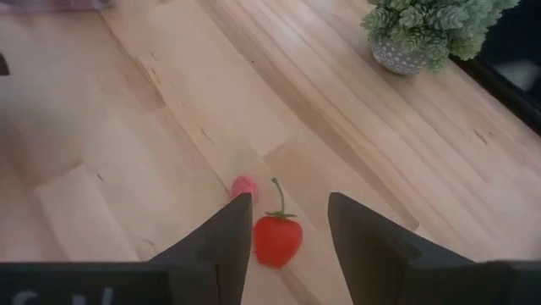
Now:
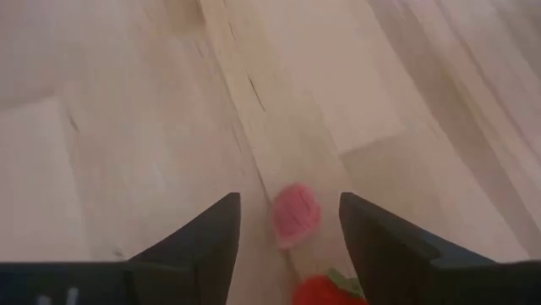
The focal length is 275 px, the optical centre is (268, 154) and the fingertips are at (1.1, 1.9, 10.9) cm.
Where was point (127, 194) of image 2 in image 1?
[144, 208]
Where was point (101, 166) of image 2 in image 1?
[123, 197]
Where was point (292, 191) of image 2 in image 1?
[239, 180]
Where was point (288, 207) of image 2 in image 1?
[239, 187]
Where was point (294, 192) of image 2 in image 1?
[240, 180]
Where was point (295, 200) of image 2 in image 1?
[242, 183]
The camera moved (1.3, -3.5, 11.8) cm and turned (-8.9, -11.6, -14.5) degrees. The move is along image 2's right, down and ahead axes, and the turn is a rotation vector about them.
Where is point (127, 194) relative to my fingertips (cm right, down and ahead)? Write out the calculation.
In image 1: (144, 208)
Lens distortion: small
With the camera's turn undone = (144, 208) rotated by (8.9, 11.6, 14.5) degrees = (203, 139)
Shift in x = 203 − 127 = 76 px
Pixels from centre = 203 − 268 = -65 px
Depth = (focal length × move right − pixels from centre × move ahead) ÷ shift = (275 × 1.3 − (-65) × 11.8) ÷ 76 = (357.5 − (-767)) ÷ 76 = 1124.5 ÷ 76 = 14.8 cm
Right of the camera = (x − centre x) × depth ÷ focal length = (127 − 268) × 14.8 ÷ 275 = -7.6 cm
Down from the camera = (y − centre y) × depth ÷ focal length = (194 − 154) × 14.8 ÷ 275 = 2.2 cm
From the fingertips = (right, down, depth) − fingertips = (-7.6, 2.2, 14.8) − (1.1, 1.9, 10.9) = (-8.7, 0.3, 3.9) cm
Is that point where the fingertips would close? no
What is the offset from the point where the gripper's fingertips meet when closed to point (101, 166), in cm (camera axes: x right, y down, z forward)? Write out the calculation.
In image 1: (123, 197)
Lens distortion: small
With the camera's turn undone = (123, 197) rotated by (8.9, 11.6, 14.5) degrees = (188, 125)
Shift in x = 188 − 101 = 87 px
Pixels from centre = 188 − 268 = -80 px
Depth = (focal length × move right − pixels from centre × move ahead) ÷ shift = (275 × 1.3 − (-80) × 11.8) ÷ 87 = (357.5 − (-944)) ÷ 87 = 1301.5 ÷ 87 = 15.0 cm
Right of the camera ≈ -9.3 cm
Down from the camera ≈ 0.7 cm
From the fingertips = (right, down, depth) − fingertips = (-9.3, 0.7, 15.0) − (1.1, 1.9, 10.9) = (-10.4, -1.2, 4.1) cm
Is that point where the fingertips would close? no
